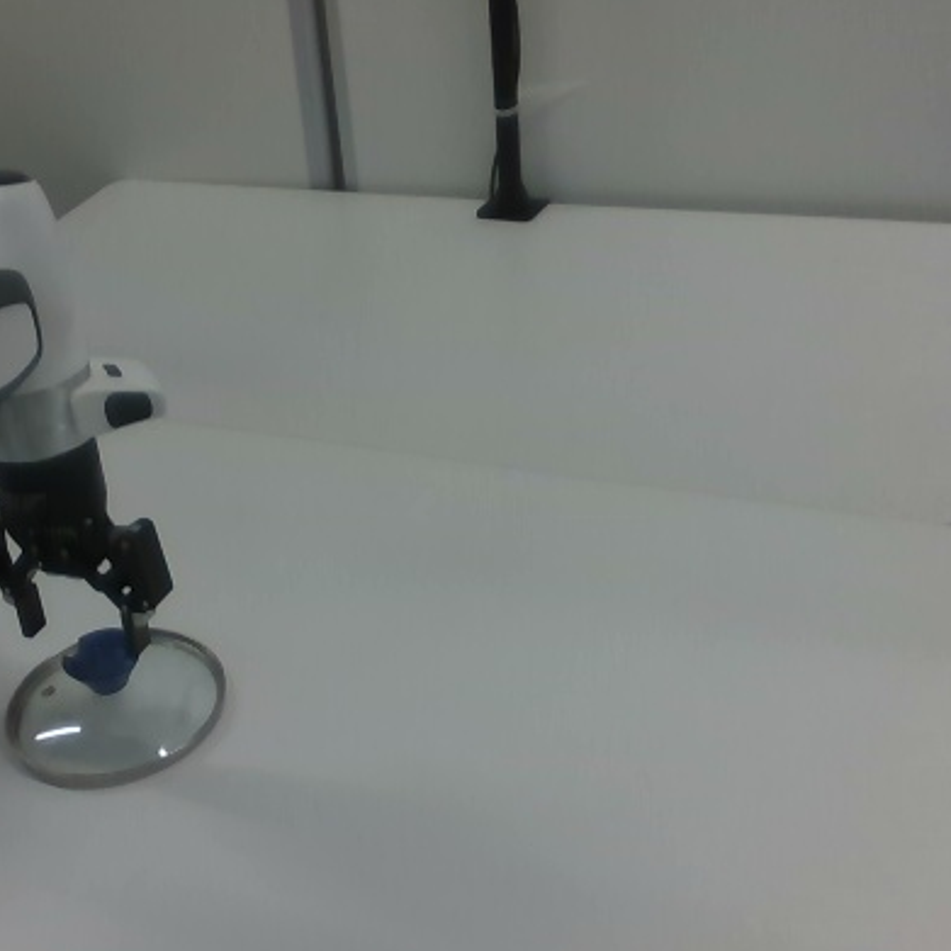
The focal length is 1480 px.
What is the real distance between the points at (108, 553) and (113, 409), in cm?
11.9
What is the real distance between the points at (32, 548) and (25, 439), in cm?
10.4
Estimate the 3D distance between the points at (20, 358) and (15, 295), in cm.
3.8
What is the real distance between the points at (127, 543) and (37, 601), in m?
0.13
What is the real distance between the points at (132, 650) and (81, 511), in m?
0.11
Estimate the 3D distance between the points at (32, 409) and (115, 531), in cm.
11.0
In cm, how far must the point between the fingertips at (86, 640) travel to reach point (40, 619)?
4.4
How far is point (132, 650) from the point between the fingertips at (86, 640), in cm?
4.9
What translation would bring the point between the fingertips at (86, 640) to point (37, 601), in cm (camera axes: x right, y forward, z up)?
-3.8, 1.4, 2.8
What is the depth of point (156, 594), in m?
1.02
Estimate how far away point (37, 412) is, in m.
0.94
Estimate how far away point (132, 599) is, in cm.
102.5
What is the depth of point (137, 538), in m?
0.99
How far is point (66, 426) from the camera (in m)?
0.96
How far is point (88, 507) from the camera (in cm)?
99.6
